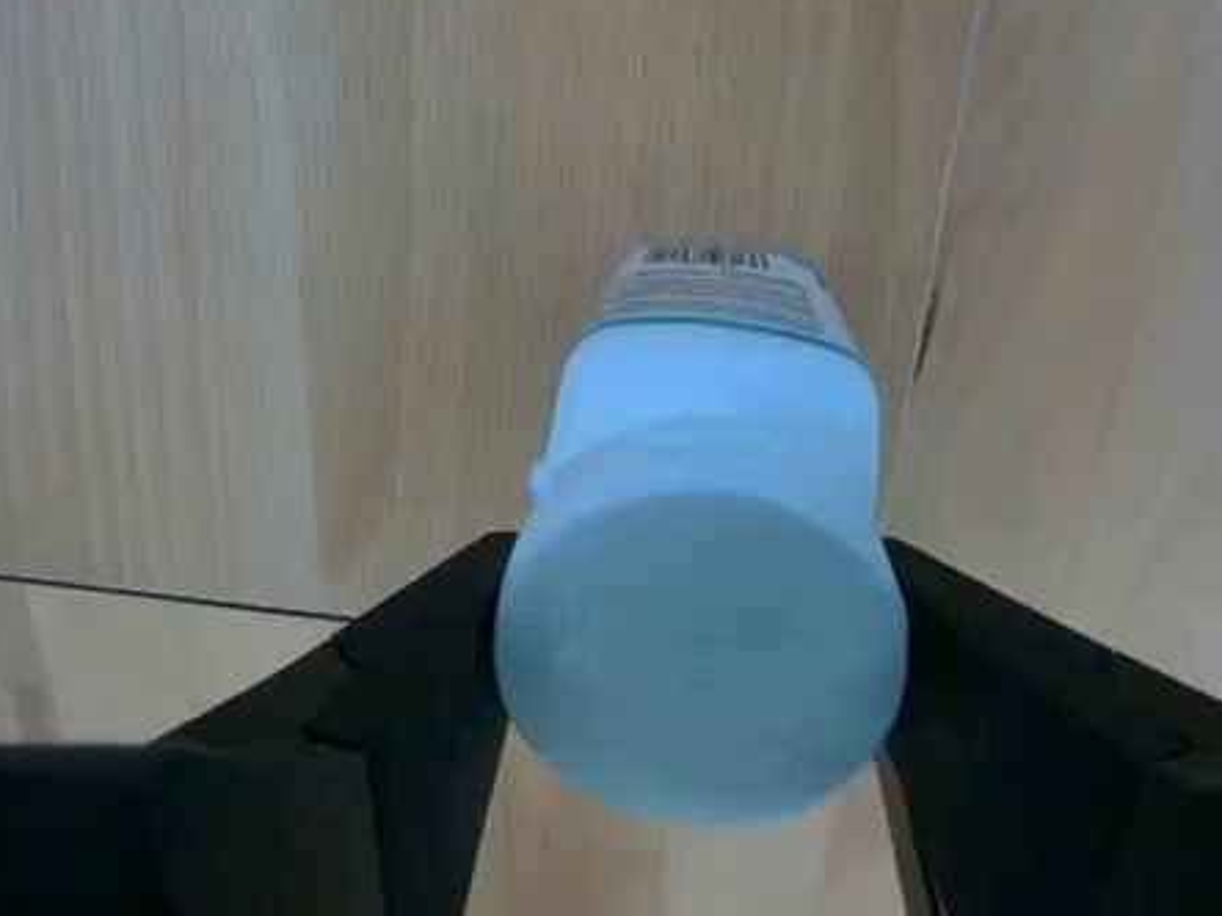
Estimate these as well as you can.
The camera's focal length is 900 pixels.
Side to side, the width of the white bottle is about 3.4 centimetres.
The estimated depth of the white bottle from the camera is 7.9 centimetres.
